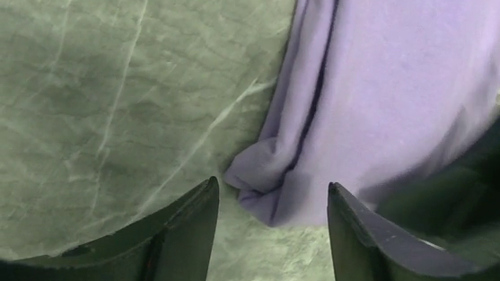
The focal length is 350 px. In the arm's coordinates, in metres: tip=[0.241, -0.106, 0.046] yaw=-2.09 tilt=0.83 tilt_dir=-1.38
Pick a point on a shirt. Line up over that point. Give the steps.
Shirt: at (270, 188)
Where the gripper would land: (238, 167)
Error right in the image ≈ 0.015 m
Error up in the image ≈ -0.014 m
Image right, in the arm's axes = (cos(yaw), sin(yaw)) = (cos(-2.09), sin(-2.09)) = (-0.496, -0.868)
Image up, in the arm's axes = (-sin(yaw), cos(yaw)) = (0.868, -0.496)
Move = error right × image right + error up × image up = 0.015 × (-0.496, -0.868) + (-0.014) × (0.868, -0.496) = (-0.020, -0.006) m
New position = tip + move = (0.241, -0.106) + (-0.020, -0.006) = (0.221, -0.112) m
Distance to move = √((-0.020)² + (-0.006)²) = 0.021 m
Lined up before moving (within 0.02 m)? 0.021 ≥ 0.02, so no
